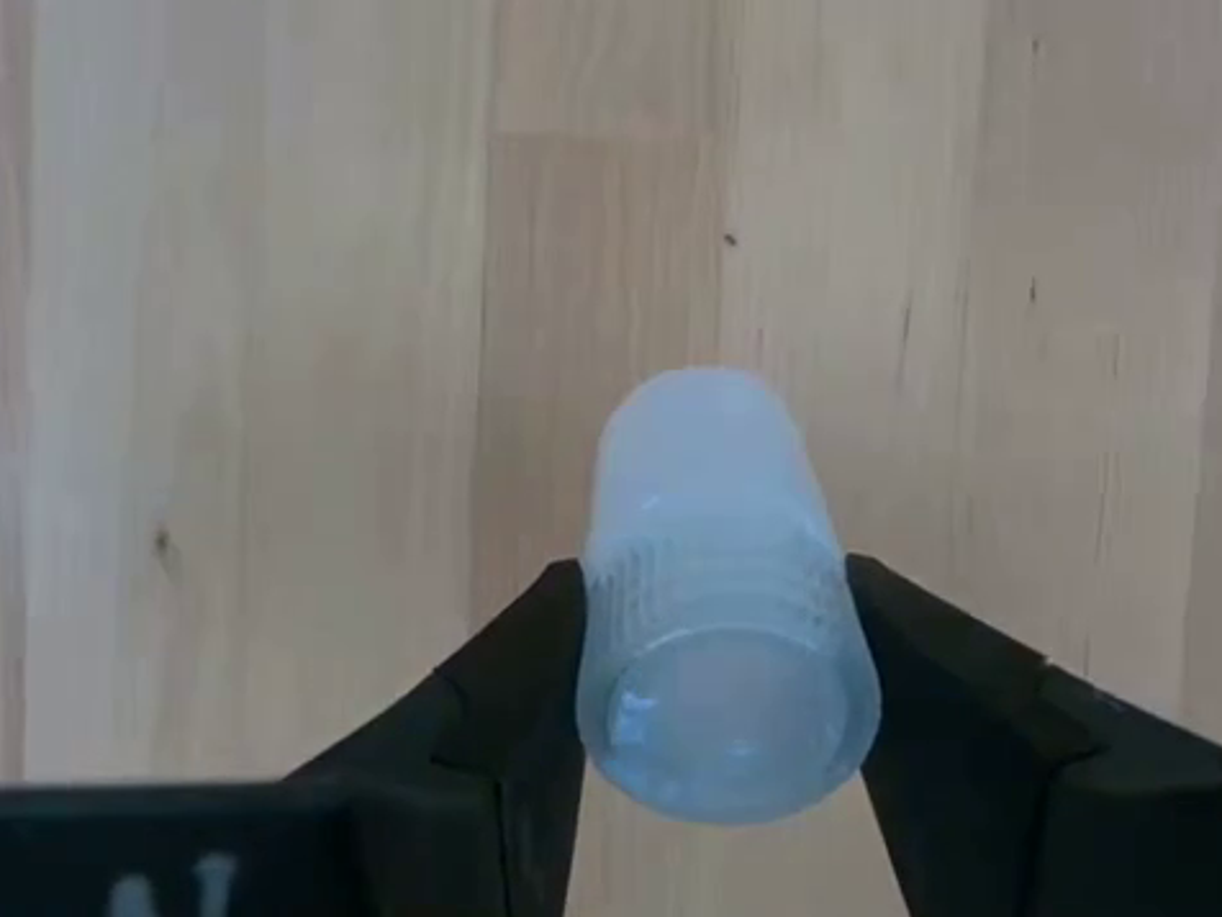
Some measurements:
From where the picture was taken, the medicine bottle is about 9 cm away.
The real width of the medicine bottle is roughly 3 cm.
